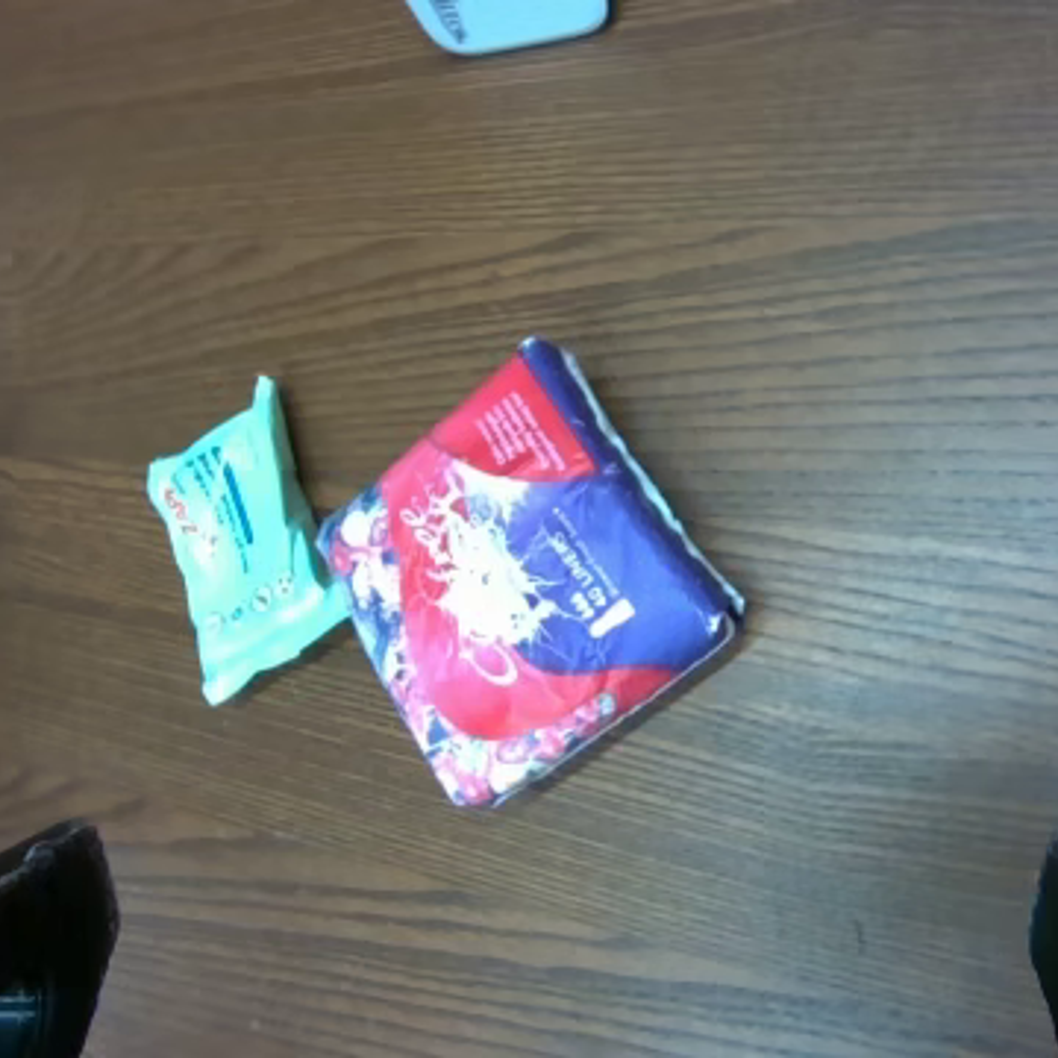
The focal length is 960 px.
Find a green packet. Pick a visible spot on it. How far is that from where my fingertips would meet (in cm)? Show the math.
Where the fingertips would meet: pixel (565, 874), depth ≈ 9.5 cm
Green packet: pixel (265, 601), depth ≈ 42.1 cm
Ahead = object depth − fingertip depth = 42.1 − 9.5 = 32.6 cm
Right of the fingertips ≈ -13.3 cm
Down from the fingertips ≈ -0.1 cm
Total distance = √(ahead² + right² + down²) = √(32.6² + (-13.3)² + (-0.1)²) = 35.2 cm
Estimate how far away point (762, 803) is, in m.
0.35
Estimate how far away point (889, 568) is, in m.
0.35
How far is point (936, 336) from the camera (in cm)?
35.2
